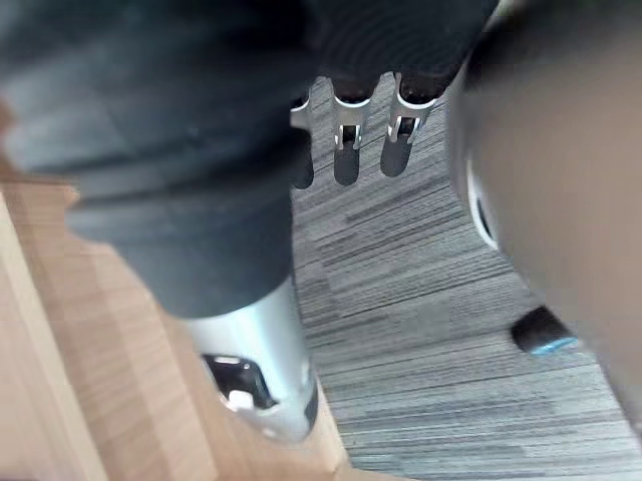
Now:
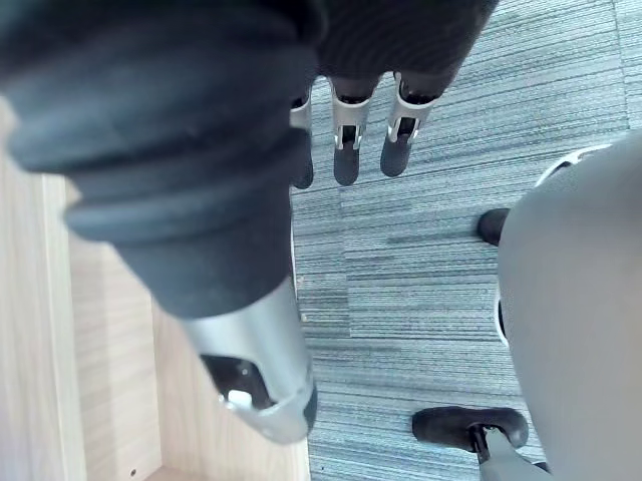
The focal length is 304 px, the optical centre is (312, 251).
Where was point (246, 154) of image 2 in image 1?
on the gripper
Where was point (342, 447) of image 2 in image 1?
[365, 419]
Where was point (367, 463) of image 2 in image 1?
[391, 428]
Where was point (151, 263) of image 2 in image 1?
on the gripper
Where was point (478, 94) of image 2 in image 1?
hidden
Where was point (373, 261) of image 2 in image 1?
[340, 242]
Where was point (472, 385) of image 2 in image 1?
[460, 330]
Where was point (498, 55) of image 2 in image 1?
hidden
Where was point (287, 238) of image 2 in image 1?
on the gripper
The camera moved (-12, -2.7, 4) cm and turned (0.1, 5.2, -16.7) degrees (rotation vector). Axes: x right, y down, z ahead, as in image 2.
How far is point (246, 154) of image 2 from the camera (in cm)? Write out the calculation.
Match in image 1: it moves with the camera, so can't triangulate
Estimated depth ≈ 5.0 cm
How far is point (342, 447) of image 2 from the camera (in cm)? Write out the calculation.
Match in image 1: (365, 419)
Lens distortion: small
Without the rotation = (365, 419) rotated by (-0.1, -5.2, 16.7) degrees = (287, 423)
Parallax in x = 287 - 342 = -55 px
Pixels from centre = 287 - 312 = -25 px
Depth = (focal length · move right - pixels from centre · move ahead) / parallax = (304 · (-12) - (-25) · 4) / (-55) = (-3648 - (-100)) / (-55) = -3548 / (-55) = 64.5 cm
